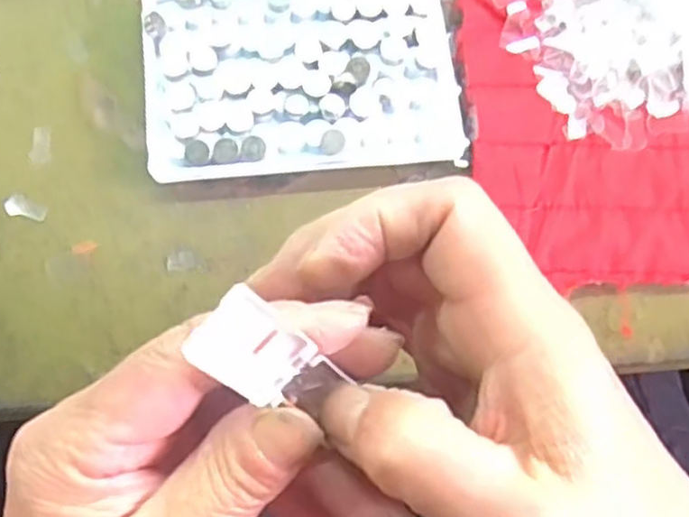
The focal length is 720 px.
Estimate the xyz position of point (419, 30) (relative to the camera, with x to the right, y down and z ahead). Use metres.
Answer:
(0.032, -0.098, 0.322)

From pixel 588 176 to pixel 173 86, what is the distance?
0.18 metres

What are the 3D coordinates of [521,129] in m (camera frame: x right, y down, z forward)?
(0.074, -0.054, 0.318)

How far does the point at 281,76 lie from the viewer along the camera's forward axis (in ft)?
1.00

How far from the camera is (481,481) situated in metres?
0.15

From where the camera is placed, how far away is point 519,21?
33.3 cm

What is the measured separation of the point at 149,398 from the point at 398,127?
0.19 meters

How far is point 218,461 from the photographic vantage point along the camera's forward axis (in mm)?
163

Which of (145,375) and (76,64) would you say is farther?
(76,64)

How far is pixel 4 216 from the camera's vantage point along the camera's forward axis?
28.8 cm

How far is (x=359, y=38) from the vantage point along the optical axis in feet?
1.04

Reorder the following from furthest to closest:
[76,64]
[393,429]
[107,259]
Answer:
1. [76,64]
2. [107,259]
3. [393,429]

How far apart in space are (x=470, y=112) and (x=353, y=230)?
0.16 m

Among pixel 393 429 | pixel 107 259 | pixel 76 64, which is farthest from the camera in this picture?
pixel 76 64

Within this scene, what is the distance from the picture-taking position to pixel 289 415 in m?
0.16

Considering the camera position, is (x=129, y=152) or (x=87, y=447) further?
(x=129, y=152)

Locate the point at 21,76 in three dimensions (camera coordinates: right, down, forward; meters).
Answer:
(-0.143, -0.081, 0.311)

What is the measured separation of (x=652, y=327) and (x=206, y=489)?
20.8cm

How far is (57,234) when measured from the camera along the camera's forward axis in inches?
11.33

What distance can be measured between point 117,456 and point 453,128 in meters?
0.21

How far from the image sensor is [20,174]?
295 mm

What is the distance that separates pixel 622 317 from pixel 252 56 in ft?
0.61

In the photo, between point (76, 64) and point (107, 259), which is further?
point (76, 64)
